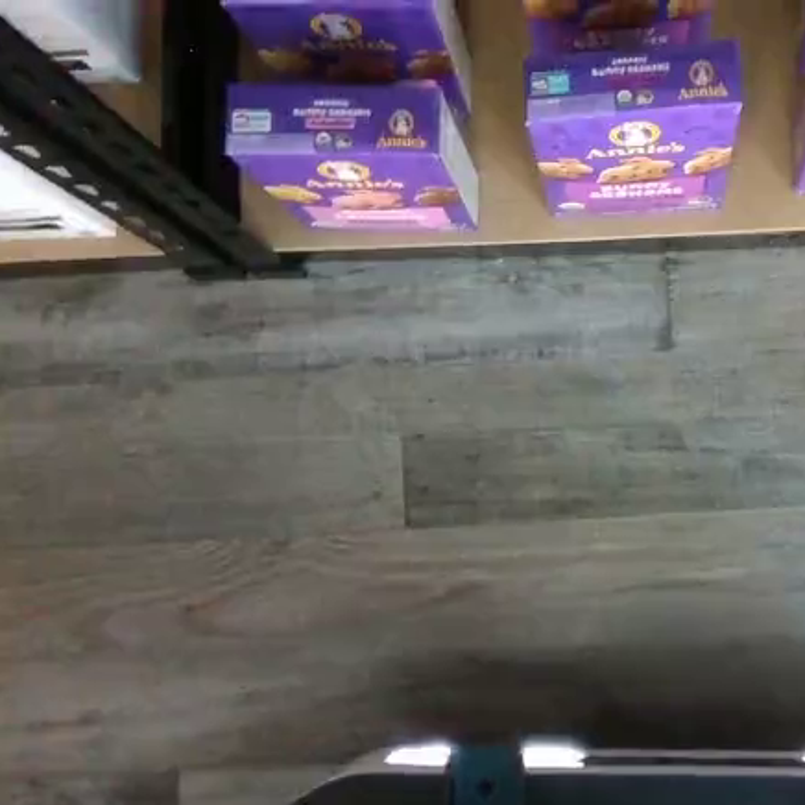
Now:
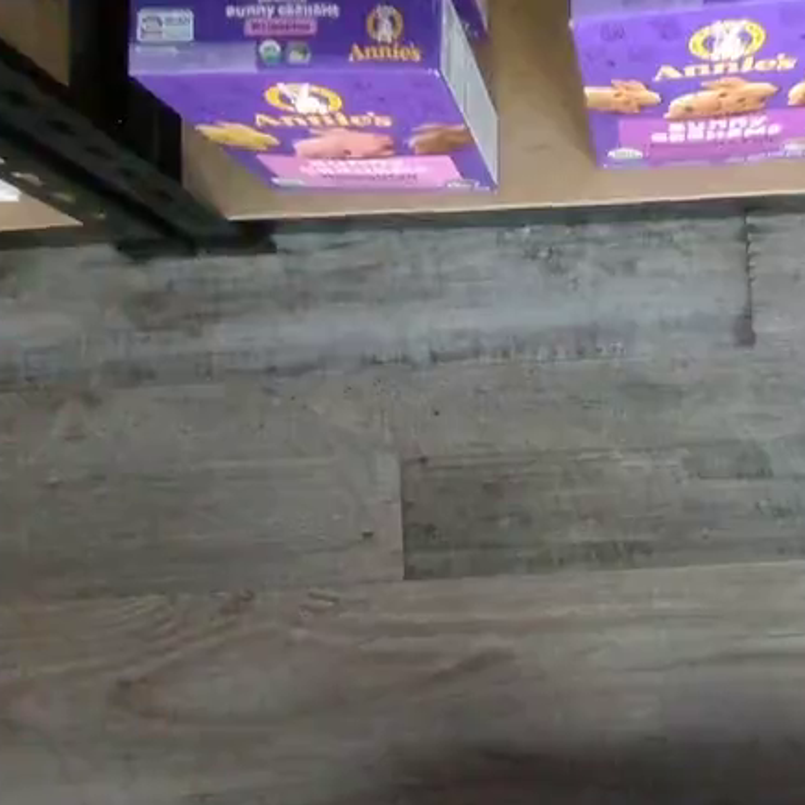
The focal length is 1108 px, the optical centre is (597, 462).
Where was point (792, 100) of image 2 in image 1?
[687, 171]
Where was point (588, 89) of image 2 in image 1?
[541, 163]
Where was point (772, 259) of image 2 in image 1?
[686, 284]
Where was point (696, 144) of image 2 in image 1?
[623, 200]
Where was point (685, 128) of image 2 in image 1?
[613, 189]
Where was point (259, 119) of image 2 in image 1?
[310, 183]
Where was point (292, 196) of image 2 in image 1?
[325, 235]
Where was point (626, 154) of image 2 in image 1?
[573, 206]
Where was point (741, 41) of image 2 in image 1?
[644, 134]
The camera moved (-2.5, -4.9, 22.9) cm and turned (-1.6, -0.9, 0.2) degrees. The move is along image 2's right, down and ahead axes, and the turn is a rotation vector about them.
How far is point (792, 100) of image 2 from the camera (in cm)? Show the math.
Match in image 1: (687, 171)
Lens distortion: small
With the camera's turn undone = (687, 171) rotated by (1.6, 0.9, -0.2) degrees = (704, 137)
Shift in x = 704 - 792 = -88 px
Pixels from centre = 704 - 597 = 107 px
Depth = (focal length · move right - pixels from centre · move ahead) / shift = (1108 · (-2.5) - 107 · 22.9) / (-88) = (-2770 - 2450.3) / (-88) = -5220.3 / (-88) = 59.3 cm
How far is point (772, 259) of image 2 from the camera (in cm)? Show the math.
Match in image 1: (686, 284)
Lens distortion: small
With the camera's turn undone = (686, 284) rotated by (1.6, 0.9, -0.2) degrees = (703, 251)
Shift in x = 703 - 772 = -69 px
Pixels from centre = 703 - 597 = 106 px
Depth = (focal length · move right - pixels from centre · move ahead) / shift = (1108 · (-2.5) - 106 · 22.9) / (-69) = (-2770 - 2427.4) / (-69) = -5197.4 / (-69) = 75.3 cm
